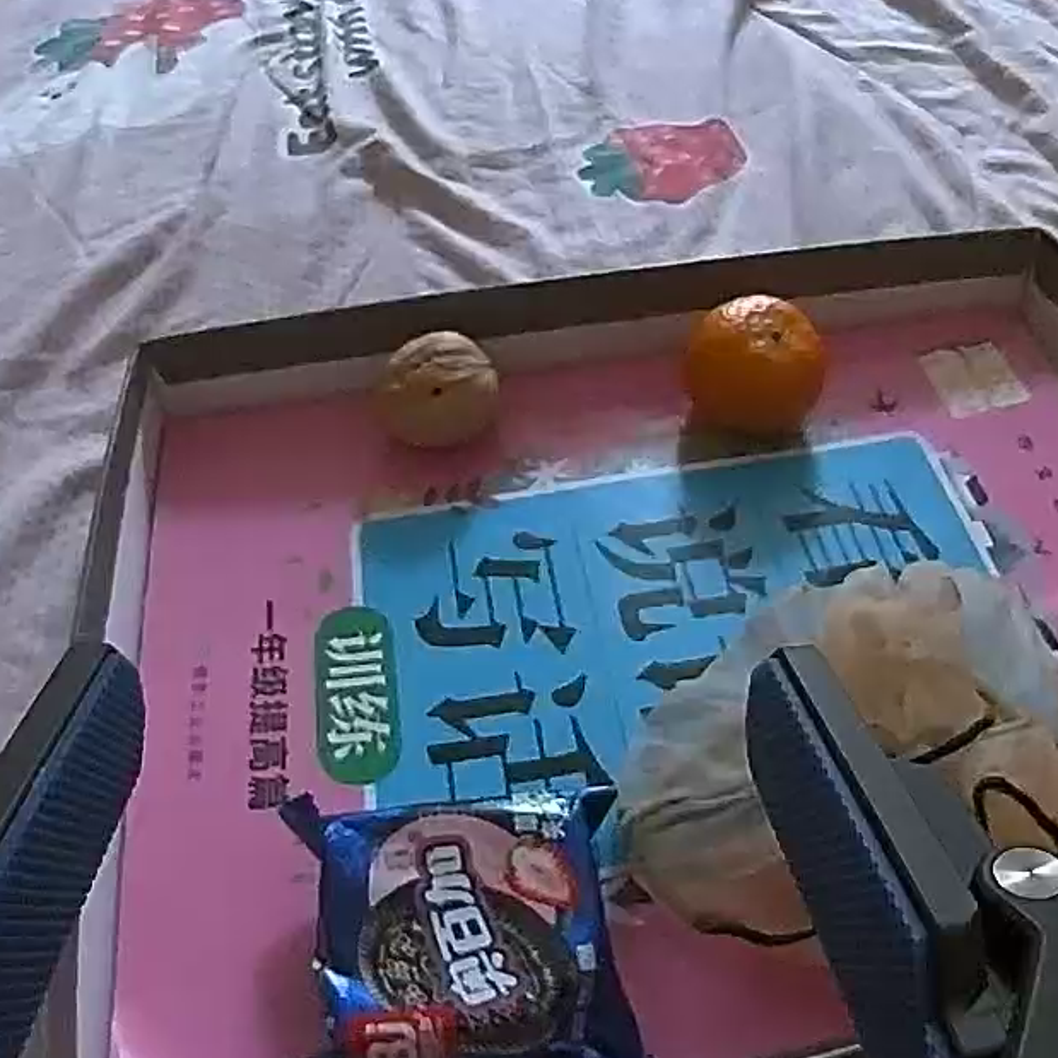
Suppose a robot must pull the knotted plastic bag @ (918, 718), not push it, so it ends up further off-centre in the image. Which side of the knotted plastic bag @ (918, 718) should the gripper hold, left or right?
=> right
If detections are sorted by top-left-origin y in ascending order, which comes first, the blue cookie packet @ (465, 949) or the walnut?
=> the walnut
